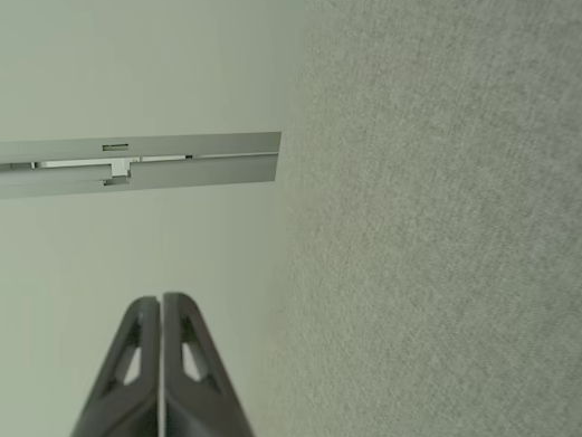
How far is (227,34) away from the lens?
2.347 feet

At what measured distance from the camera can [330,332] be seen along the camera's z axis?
324 millimetres

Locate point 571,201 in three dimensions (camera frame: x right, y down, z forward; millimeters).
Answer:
(74, -4, 175)

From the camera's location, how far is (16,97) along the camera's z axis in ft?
2.184

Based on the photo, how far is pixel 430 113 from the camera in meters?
0.235

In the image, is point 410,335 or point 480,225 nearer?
point 480,225

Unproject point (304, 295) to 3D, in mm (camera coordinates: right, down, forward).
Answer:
(8, 50, 365)

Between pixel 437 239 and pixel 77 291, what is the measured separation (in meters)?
0.717

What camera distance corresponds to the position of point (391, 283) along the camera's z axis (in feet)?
0.857

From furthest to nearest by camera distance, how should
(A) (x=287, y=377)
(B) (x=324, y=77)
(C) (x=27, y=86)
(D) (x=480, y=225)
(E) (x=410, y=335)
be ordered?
(C) (x=27, y=86) > (A) (x=287, y=377) > (B) (x=324, y=77) > (E) (x=410, y=335) > (D) (x=480, y=225)

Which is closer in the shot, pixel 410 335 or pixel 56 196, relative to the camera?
pixel 410 335

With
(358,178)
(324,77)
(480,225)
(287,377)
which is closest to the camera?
(480,225)

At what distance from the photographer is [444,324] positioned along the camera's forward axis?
22.6cm

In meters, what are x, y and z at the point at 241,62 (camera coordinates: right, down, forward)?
(-0.064, -0.201, 0.739)

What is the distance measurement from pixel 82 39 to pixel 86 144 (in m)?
0.137

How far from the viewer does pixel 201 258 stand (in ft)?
2.843

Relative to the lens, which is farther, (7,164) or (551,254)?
(7,164)

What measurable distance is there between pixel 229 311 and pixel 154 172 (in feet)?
0.944

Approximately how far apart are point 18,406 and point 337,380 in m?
0.812

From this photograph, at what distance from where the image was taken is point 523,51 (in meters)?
0.191

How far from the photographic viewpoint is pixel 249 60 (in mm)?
742

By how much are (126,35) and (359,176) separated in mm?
496

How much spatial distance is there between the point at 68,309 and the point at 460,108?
76.3cm
